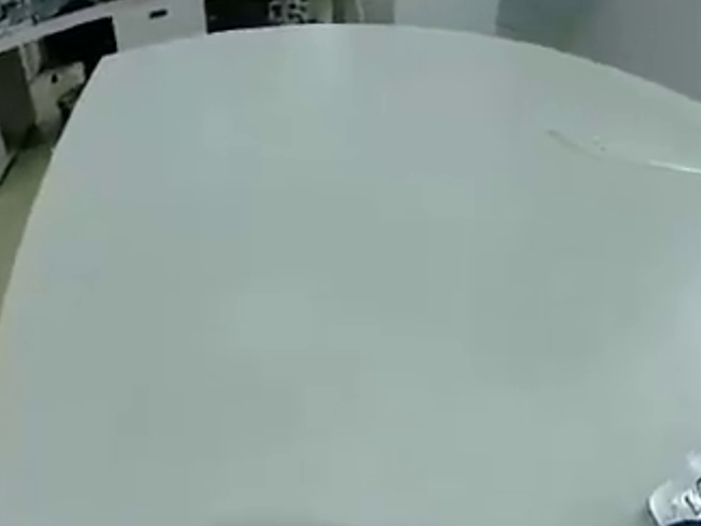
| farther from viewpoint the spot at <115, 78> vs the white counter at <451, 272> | The spot at <115, 78> |
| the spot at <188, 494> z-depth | 4.7in |
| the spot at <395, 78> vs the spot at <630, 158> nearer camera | The spot at <630, 158> |
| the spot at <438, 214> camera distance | 9.9in |
